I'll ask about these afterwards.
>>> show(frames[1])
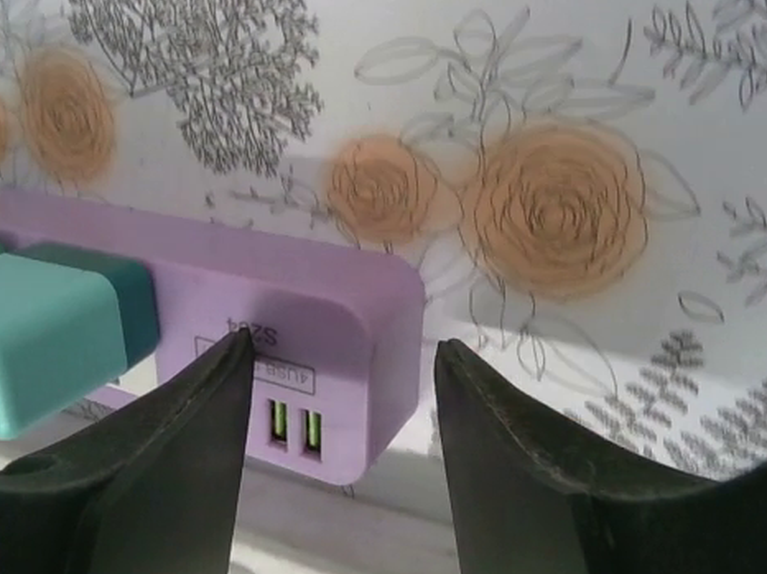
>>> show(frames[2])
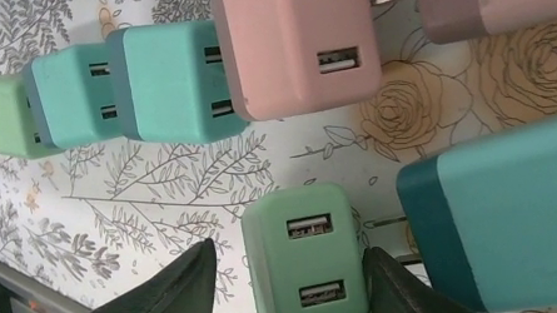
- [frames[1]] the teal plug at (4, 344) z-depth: 12.6 centimetres
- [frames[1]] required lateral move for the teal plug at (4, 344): left
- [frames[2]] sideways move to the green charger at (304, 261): right 0.5 centimetres
